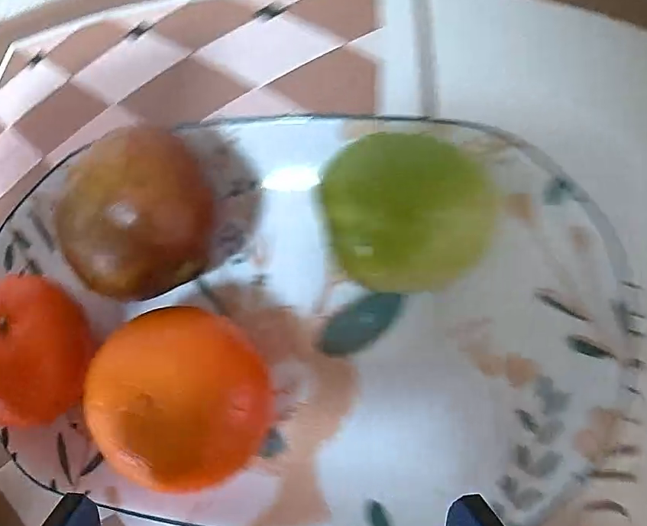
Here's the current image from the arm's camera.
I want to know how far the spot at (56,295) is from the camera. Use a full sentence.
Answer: The range from the camera to the spot at (56,295) is 16.2 centimeters.
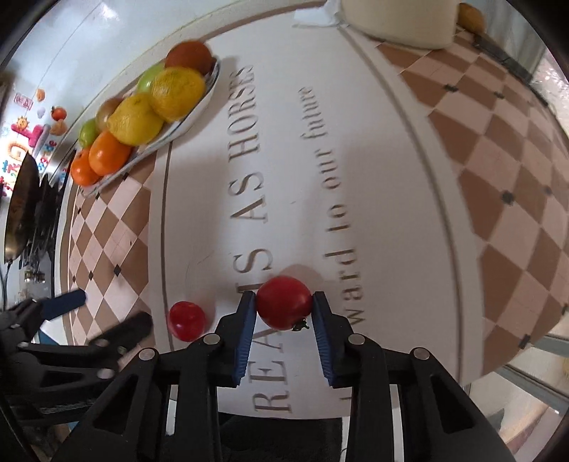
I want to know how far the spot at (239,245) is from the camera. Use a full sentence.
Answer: The range from the camera to the spot at (239,245) is 15.8 centimeters.
